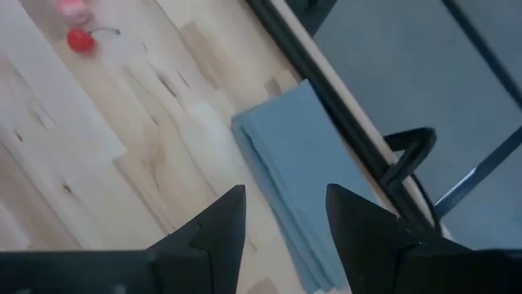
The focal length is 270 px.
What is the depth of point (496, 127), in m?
1.415
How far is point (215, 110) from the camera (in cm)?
32.5
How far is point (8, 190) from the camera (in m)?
0.279
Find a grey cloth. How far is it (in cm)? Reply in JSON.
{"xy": [296, 155], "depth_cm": 31.5}
